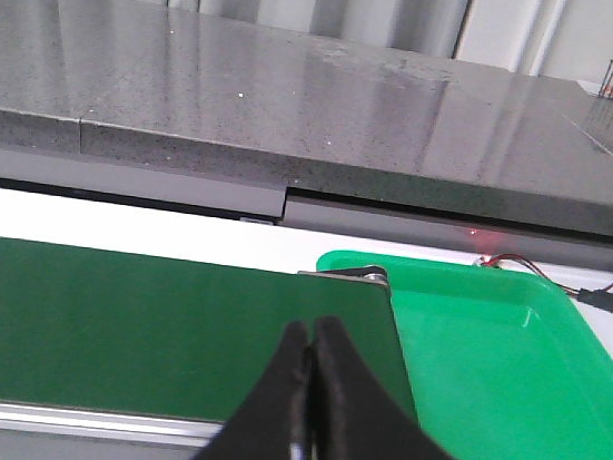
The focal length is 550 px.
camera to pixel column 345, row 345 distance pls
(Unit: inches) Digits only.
3.9

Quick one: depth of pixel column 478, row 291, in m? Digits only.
0.572

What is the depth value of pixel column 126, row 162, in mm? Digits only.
585

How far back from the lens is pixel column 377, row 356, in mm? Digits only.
383

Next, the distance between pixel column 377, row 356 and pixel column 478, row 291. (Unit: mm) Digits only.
231

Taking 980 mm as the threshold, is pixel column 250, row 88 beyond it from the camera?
nope

